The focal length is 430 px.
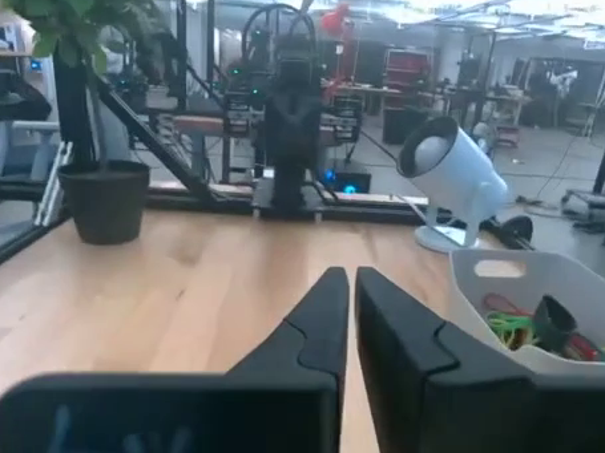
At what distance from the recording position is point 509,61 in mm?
3607

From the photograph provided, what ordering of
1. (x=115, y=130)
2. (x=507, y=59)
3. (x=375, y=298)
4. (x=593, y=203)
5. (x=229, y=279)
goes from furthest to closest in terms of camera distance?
(x=507, y=59) → (x=593, y=203) → (x=115, y=130) → (x=229, y=279) → (x=375, y=298)

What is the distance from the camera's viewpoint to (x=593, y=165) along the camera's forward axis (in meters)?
3.65

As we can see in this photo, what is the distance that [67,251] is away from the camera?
57.4 centimetres

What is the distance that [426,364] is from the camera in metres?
0.06

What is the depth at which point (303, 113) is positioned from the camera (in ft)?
1.85

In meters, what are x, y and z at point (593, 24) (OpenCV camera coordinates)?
(2.396, -1.661, 3.493)

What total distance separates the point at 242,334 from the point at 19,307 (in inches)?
9.09

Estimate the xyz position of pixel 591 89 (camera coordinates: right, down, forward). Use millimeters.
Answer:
(2491, -1181, 3669)

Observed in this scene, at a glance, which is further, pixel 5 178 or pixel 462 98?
pixel 462 98

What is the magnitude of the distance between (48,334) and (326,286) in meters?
0.40

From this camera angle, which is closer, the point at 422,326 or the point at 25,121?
the point at 422,326

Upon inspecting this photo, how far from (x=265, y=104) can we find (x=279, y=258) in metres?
0.21

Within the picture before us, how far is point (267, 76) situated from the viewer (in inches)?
23.90

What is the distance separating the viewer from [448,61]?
11.770 ft

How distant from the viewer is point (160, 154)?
2.462 feet

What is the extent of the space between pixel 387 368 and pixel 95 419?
0.06m

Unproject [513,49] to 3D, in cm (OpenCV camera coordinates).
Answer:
(177.2, -148.0, 357.5)

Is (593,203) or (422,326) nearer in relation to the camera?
(422,326)

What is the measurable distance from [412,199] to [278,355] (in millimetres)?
817

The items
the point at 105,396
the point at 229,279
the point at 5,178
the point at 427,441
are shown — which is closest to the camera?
the point at 105,396

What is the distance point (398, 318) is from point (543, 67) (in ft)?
14.12

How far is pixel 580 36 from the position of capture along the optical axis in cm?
352.5
